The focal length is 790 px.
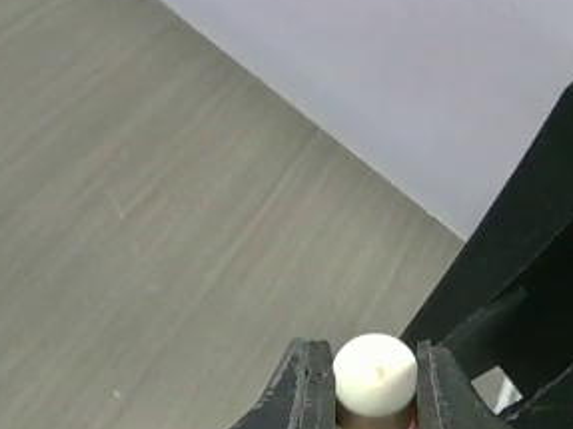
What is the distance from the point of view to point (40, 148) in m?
0.671

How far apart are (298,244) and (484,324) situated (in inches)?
21.46

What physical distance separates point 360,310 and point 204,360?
0.166 m

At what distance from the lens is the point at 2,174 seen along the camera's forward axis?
64.3 centimetres

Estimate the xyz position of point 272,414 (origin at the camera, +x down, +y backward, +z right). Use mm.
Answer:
(27, -104, -2)

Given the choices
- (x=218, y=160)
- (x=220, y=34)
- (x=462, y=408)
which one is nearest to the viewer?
(x=462, y=408)

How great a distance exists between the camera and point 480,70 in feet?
2.513

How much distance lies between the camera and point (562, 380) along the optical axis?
0.169 meters

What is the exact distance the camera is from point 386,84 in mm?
824

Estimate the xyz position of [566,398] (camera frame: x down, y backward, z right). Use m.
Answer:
(0.041, -0.168, 0.063)

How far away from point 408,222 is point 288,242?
0.152m

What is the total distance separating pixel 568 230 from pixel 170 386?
0.467m

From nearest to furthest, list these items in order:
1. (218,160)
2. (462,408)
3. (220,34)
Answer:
1. (462,408)
2. (218,160)
3. (220,34)

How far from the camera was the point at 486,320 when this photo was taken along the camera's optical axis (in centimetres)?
18.9

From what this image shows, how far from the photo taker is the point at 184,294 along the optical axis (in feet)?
2.138

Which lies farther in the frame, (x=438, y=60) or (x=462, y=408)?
(x=438, y=60)

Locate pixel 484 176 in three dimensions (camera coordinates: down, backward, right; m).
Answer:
(-0.041, -0.833, 0.214)

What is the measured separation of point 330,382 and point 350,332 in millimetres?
593

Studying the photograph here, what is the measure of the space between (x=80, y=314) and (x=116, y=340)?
32mm

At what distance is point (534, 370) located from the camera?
0.700 ft

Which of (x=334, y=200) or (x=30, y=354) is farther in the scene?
(x=334, y=200)

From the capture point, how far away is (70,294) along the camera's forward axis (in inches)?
24.04

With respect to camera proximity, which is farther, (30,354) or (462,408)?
(30,354)
